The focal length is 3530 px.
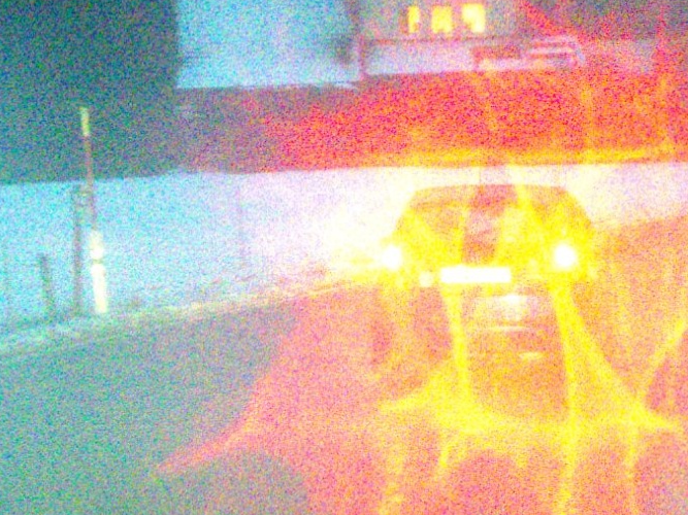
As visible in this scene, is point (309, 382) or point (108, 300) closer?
point (309, 382)

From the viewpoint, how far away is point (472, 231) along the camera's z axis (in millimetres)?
25486

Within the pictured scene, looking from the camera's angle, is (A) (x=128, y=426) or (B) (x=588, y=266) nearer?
(A) (x=128, y=426)

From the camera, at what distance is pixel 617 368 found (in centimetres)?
2539

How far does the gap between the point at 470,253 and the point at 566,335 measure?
902 mm

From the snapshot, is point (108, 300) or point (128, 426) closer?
point (128, 426)

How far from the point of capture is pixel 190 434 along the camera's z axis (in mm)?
22301

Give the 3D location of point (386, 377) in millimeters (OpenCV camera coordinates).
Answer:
(304, 865, 25569)

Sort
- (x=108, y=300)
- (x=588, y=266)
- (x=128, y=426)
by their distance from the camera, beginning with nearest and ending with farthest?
(x=128, y=426) → (x=588, y=266) → (x=108, y=300)

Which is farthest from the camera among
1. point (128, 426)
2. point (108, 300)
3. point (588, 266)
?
point (108, 300)

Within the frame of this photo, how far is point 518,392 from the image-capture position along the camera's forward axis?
25481 mm

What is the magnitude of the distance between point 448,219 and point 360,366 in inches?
48.5

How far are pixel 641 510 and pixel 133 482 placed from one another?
2.62m

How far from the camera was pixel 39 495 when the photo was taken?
17.6 meters

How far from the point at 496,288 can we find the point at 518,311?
232mm

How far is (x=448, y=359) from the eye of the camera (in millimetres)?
25529

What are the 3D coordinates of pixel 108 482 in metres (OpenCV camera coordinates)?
(-1.22, 1.16, 18.28)

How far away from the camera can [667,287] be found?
25.3 m

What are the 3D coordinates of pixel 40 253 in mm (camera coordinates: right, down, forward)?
(-3143, -32, 36578)

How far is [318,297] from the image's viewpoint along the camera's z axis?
25.6 metres

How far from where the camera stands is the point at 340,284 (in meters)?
25.6

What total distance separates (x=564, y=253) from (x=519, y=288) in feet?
1.35

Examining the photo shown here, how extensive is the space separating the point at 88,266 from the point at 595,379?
12.2m
